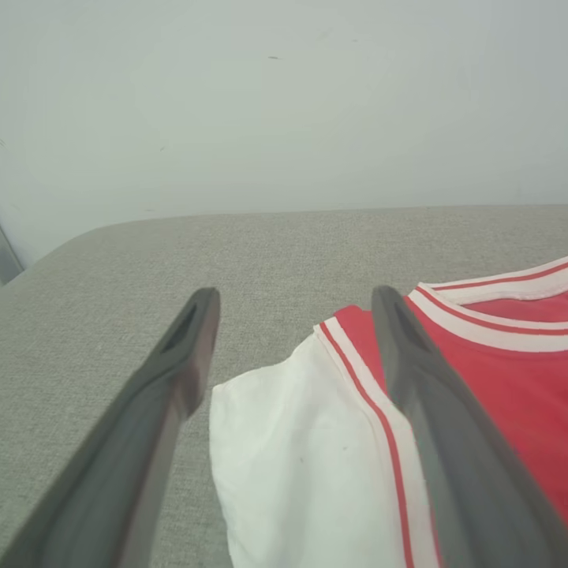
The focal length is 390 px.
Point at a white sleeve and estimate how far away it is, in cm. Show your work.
Position in the image: (299, 458)
Opposite edges: (214, 479), (377, 445)
Span in the image = sqrt((377 - 214)^2 + (479 - 445)^2) = 167 px
Physical span: about 8.3 cm
Depth = focal length * physical span / span in the image = 390 * 8.3 / 167 = 19.4 cm
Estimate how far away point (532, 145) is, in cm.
58.2
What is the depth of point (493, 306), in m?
0.265
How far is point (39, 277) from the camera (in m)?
0.410
